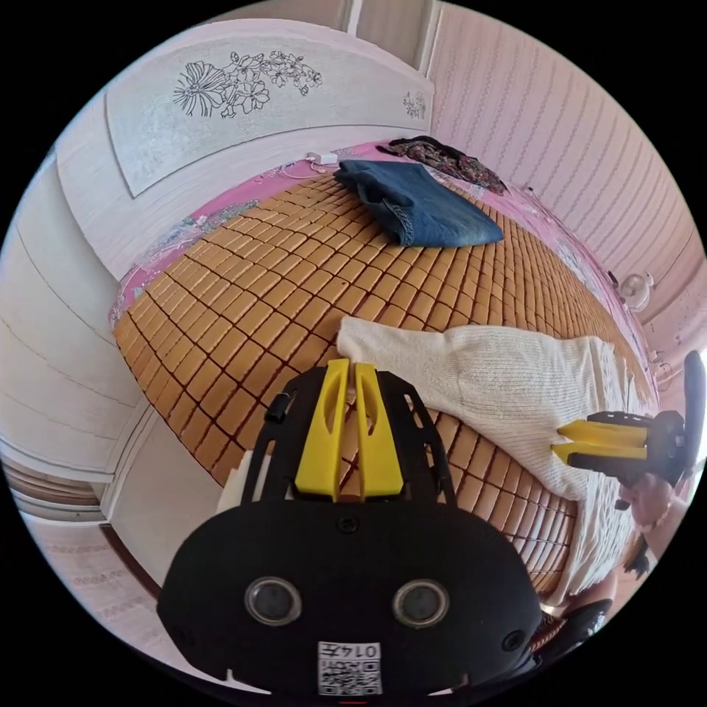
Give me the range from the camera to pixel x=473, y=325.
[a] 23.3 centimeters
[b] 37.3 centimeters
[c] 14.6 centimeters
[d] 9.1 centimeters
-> a
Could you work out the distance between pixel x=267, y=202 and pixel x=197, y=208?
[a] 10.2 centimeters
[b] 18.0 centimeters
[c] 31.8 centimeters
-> b
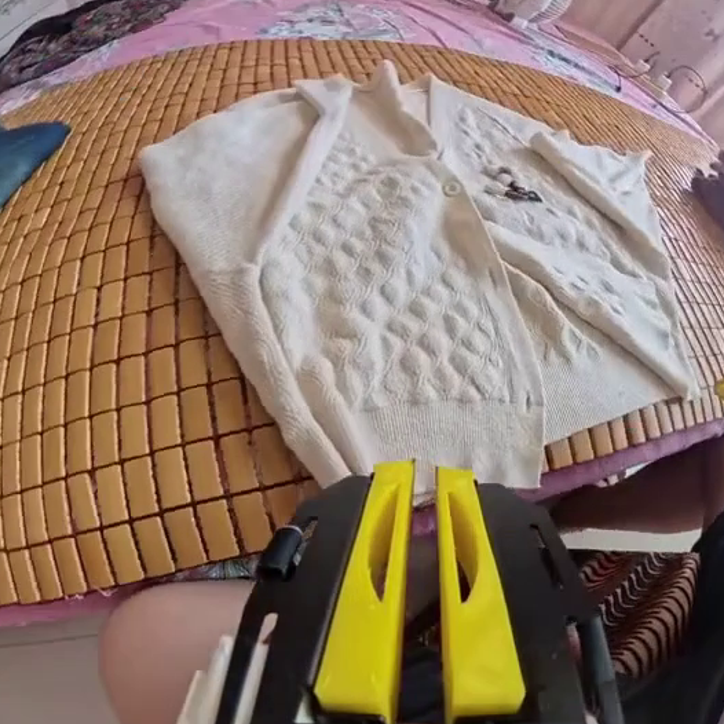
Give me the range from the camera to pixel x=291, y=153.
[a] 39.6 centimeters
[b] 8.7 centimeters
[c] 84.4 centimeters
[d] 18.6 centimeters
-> a
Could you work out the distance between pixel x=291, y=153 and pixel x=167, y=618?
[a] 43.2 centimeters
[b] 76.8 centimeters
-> a
